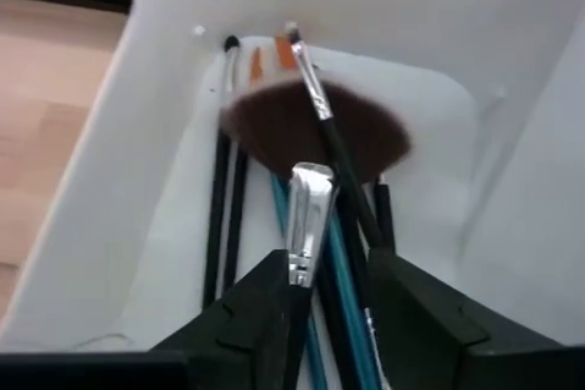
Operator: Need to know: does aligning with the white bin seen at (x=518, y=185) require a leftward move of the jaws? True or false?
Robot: false
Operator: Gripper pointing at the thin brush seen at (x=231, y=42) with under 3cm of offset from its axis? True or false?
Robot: false
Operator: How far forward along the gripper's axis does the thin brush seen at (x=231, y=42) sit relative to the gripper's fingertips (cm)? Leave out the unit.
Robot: 9.8
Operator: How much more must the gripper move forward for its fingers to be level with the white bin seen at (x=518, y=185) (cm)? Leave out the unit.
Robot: 2.7
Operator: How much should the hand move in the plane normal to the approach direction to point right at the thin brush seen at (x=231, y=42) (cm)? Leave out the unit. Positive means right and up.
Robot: -4.1, 6.1
